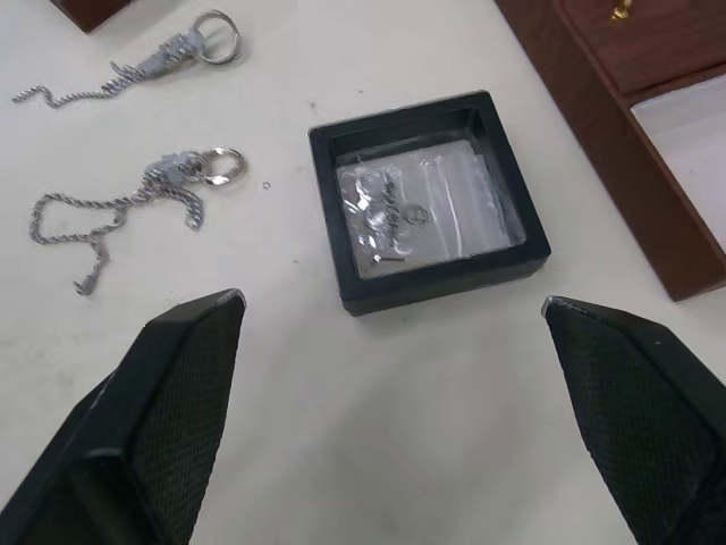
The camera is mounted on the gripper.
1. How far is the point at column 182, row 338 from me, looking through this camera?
0.071 metres
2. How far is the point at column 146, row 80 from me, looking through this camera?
0.205 metres
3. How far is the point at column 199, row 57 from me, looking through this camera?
0.201 metres
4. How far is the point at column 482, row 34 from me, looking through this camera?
0.201 metres
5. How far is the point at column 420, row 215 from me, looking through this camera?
0.163 metres
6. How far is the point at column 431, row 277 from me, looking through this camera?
0.140 metres
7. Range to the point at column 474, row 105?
0.160 metres
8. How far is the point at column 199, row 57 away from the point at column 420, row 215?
0.129 metres
